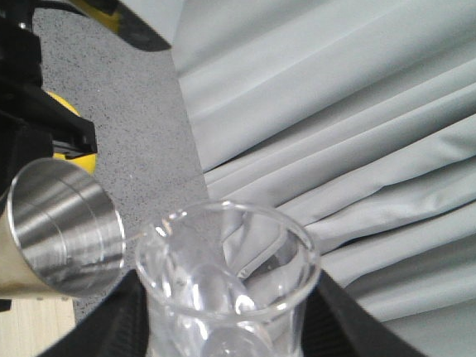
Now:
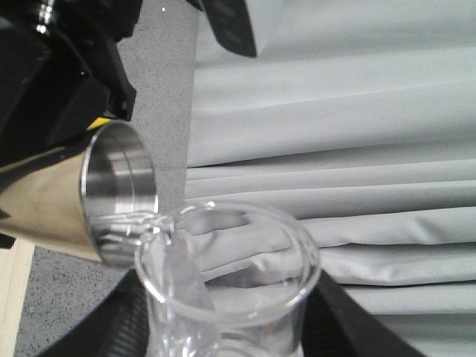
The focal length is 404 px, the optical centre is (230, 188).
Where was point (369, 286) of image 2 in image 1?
[417, 222]
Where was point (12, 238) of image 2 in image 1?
[7, 300]
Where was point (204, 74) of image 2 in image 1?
[190, 79]
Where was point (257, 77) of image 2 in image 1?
[238, 62]
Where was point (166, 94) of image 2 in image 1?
[157, 112]
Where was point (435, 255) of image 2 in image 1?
[474, 167]
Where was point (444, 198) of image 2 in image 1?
[463, 107]
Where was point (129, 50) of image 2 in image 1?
[104, 85]
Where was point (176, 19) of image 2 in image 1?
hidden
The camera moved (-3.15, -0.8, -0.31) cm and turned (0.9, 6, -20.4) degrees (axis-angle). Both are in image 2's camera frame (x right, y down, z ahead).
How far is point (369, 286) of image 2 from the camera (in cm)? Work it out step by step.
In image 1: (417, 222)
Lens distortion: small
Without the rotation = (417, 222) rotated by (-0.9, -6, 20.4) degrees = (346, 280)
Parallax in x = 346 - 369 = -23 px
Pixels from centre = 346 - 230 = 116 px
Depth = (focal length * move right - pixels from centre * move ahead) / parallax = (404 * (-3.15) - 116 * (-0.31)) / (-23) = (-1272.6 - (-35.96)) / (-23) = -1236.64 / (-23) = 53.8 cm
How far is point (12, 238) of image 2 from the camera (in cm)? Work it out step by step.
In image 1: (7, 300)
Lens distortion: small
Without the rotation = (7, 300) rotated by (-0.9, -6, 20.4) degrees = (-81, 216)
Parallax in x = -81 - 12 = -93 px
Pixels from centre = -81 - 230 = -311 px
Depth = (focal length * move right - pixels from centre * move ahead) / parallax = (404 * (-3.15) - (-311) * (-0.31)) / (-93) = (-1272.6 - 96.41) / (-93) = -1369.01 / (-93) = 14.7 cm
